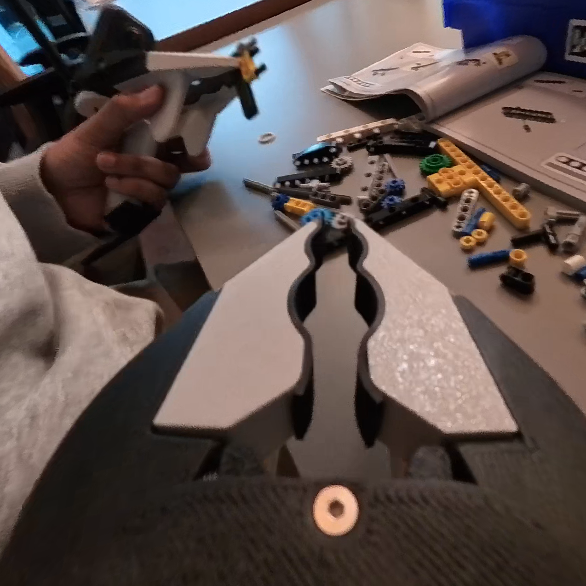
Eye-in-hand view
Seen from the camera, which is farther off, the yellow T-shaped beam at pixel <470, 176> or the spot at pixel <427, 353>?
the yellow T-shaped beam at pixel <470, 176>

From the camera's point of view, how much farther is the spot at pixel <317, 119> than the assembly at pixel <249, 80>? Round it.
around 12 centimeters

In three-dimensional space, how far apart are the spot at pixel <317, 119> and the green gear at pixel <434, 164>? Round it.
around 16 centimeters

